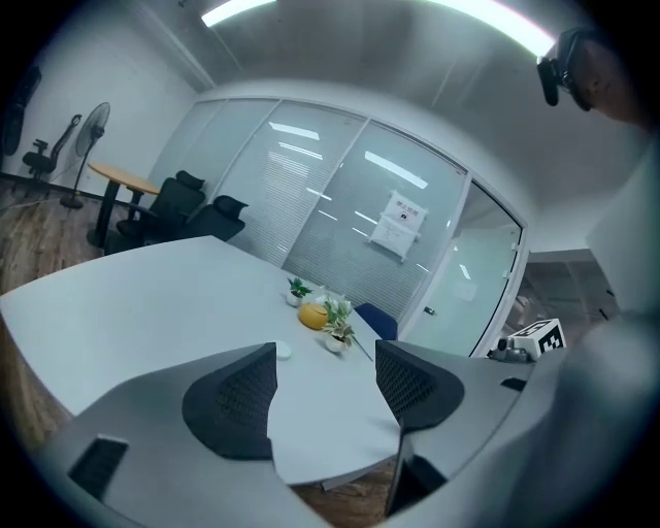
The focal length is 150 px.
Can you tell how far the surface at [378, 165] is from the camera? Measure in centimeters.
120.6 cm
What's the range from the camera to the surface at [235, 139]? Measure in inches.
54.8 in
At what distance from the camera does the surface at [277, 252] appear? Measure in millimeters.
1300 mm
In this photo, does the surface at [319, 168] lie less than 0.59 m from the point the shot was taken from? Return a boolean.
False
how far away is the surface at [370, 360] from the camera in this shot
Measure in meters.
0.461 m
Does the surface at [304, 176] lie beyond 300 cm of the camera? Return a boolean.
False
